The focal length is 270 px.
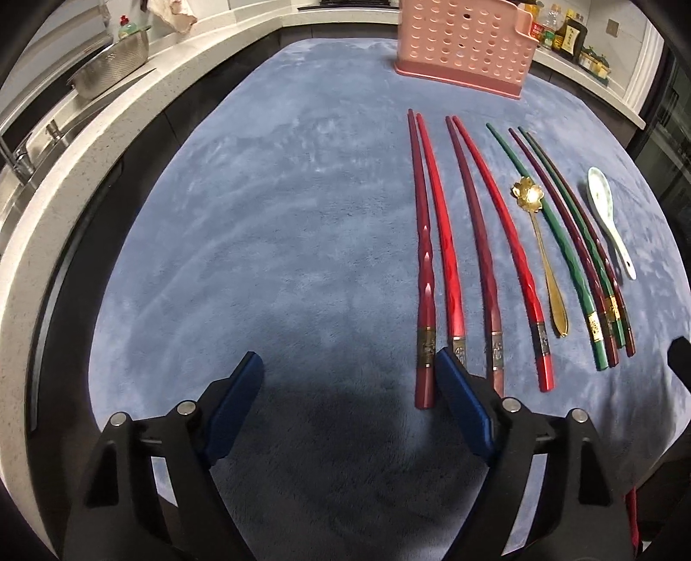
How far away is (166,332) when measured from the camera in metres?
0.13

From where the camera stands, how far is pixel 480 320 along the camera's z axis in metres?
0.13

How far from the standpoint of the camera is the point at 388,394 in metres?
0.11

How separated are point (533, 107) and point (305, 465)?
456 mm

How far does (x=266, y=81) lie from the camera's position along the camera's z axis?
0.26 meters

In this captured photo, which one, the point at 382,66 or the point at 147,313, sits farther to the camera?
the point at 382,66

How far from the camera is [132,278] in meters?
0.14

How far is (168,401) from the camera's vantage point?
0.11 meters

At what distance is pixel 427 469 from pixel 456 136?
0.787 ft

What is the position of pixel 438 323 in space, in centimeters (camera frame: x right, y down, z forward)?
(4.7, 2.1, 12.7)

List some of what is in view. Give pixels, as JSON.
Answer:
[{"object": "colander", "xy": [110, 64]}]

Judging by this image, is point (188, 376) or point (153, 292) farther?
point (153, 292)

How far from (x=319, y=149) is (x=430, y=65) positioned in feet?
0.71

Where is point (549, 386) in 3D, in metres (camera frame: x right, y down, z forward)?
(0.110, 0.057, 0.104)

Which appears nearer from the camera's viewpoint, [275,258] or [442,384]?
[442,384]

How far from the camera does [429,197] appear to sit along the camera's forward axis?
162 mm

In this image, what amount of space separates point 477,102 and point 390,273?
25.8cm

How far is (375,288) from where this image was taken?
0.446 ft
